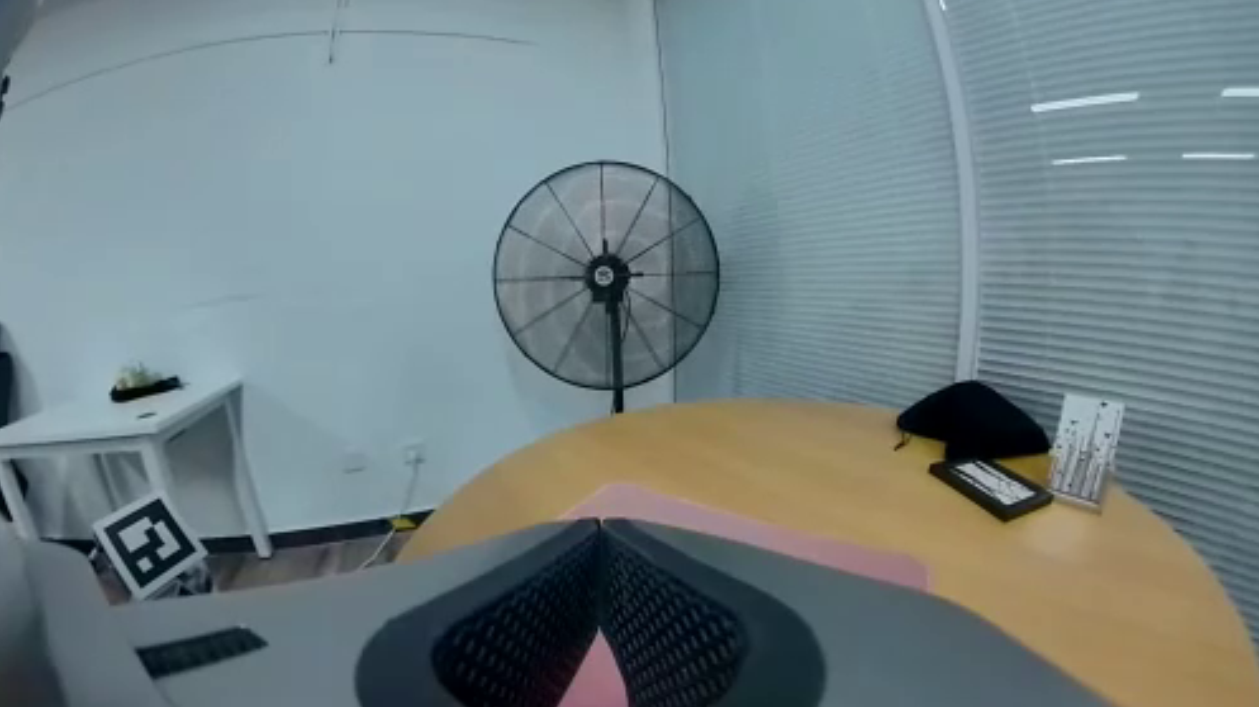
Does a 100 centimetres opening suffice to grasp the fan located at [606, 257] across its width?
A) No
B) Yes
B) Yes
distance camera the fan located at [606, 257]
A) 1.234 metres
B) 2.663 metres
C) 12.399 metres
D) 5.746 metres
A) 1.234 metres
